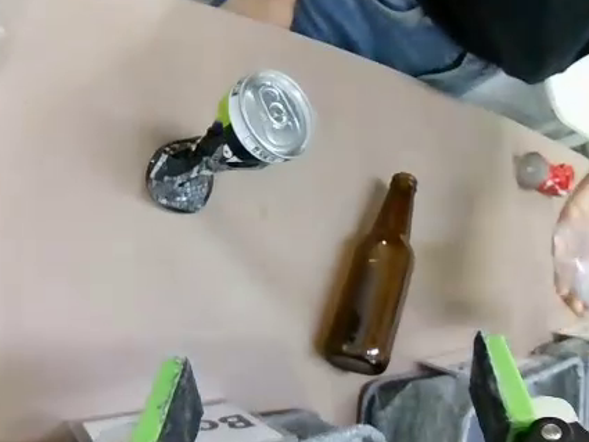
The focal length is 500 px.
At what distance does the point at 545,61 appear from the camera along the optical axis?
1.736ft

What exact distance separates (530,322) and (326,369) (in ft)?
1.22

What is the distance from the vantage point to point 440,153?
0.58 meters

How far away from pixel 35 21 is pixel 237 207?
219mm

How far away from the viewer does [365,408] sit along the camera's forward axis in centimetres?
42.4

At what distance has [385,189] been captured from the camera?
0.51 meters

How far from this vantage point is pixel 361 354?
386 mm

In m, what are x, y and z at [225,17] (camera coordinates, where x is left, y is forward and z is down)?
(0.061, 0.437, -0.189)

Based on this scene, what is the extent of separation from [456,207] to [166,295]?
374mm

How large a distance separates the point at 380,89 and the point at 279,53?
0.14 metres

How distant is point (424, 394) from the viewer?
1.304 feet

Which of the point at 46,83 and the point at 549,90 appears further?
the point at 549,90

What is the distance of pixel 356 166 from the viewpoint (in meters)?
0.49

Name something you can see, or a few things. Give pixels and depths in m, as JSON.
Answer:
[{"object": "crushed black can", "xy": [233, 142], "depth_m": 0.270}, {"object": "brown bottle", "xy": [370, 279], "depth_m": 0.416}]

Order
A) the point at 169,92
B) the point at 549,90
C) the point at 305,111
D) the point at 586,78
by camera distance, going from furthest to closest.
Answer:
the point at 586,78 > the point at 549,90 > the point at 169,92 > the point at 305,111

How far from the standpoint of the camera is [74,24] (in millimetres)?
347

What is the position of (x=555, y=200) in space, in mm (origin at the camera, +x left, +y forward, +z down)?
(-436, 765, -35)

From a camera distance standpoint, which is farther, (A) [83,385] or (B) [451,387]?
(B) [451,387]
